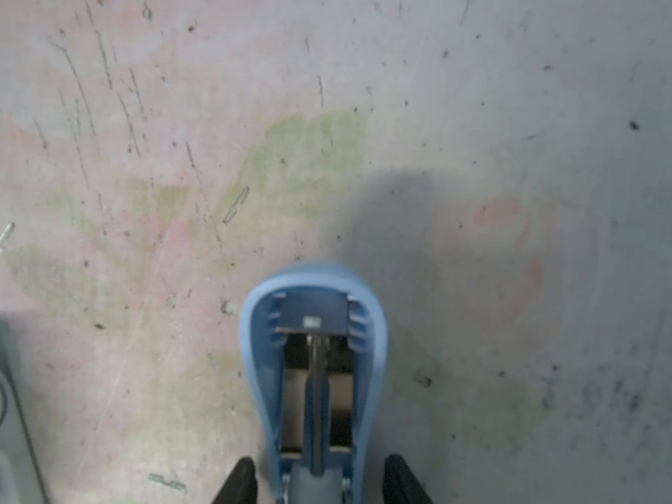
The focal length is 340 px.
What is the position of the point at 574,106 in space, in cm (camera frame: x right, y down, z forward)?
(6.5, -3.7, 10.1)

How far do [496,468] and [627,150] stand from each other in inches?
3.57

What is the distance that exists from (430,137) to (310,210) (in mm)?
40

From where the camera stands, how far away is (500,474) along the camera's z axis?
0.311 feet

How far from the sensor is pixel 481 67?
0.337 feet

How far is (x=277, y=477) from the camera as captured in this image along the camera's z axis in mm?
80

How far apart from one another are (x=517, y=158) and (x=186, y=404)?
11.9cm

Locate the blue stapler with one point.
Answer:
[313,363]

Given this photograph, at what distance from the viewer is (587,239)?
0.099 m

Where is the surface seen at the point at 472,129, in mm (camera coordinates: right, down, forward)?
(38, -32, 102)

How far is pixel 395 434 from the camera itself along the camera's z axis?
0.096 meters

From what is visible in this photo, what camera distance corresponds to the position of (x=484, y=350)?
0.319 feet

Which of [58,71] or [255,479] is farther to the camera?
[58,71]

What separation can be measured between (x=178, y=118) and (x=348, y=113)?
52 mm

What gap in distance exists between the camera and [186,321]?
0.326 feet

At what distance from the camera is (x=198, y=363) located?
9.8 cm
